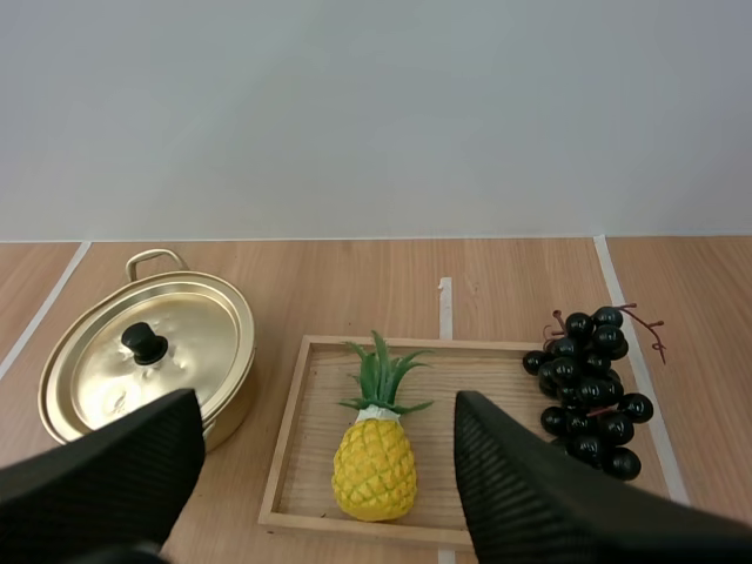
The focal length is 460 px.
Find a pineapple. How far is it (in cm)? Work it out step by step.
Position in the image: (374, 481)
Edges: (371, 520), (391, 359)
Size in pixels = √((391 − 371)² + (520 − 359)²) = 162 px
True size ≈ 11.1 cm
Depth = focal length × true size / size in pixels = 460 × 11.1 / 162 = 31.5 cm
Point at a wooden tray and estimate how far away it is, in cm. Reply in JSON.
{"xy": [299, 502], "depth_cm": 34.1}
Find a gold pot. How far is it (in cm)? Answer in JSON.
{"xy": [173, 329], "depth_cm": 37.6}
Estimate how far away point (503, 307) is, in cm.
44.3
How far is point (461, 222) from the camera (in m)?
0.49
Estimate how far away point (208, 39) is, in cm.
36.2
